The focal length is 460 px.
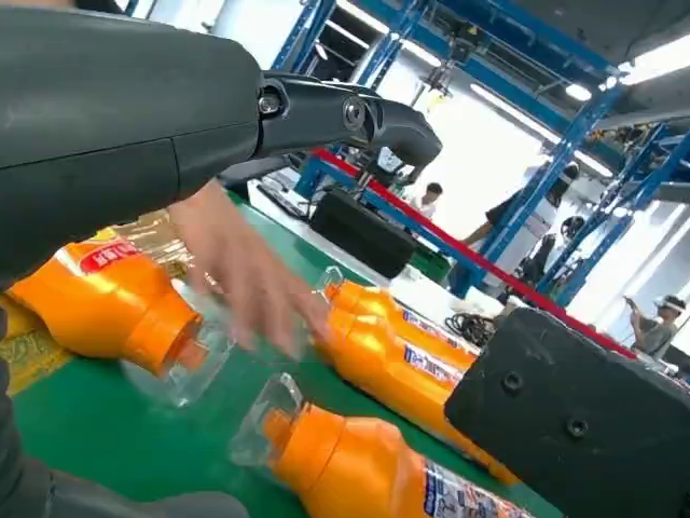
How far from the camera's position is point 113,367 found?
0.318 metres

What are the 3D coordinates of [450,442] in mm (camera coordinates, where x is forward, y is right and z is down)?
(476, 107, 189)

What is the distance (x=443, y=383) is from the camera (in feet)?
1.556

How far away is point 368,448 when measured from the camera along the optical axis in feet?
0.938

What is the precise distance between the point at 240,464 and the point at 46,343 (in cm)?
15.4

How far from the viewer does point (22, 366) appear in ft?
0.895

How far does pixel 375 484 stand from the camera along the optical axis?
0.273 m

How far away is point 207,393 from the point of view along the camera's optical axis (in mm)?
351

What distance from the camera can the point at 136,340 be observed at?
0.288 metres

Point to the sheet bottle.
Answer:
[107, 309]

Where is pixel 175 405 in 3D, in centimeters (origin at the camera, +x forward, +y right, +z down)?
(32.0, -12.0, 10.4)

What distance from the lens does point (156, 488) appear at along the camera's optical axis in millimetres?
250
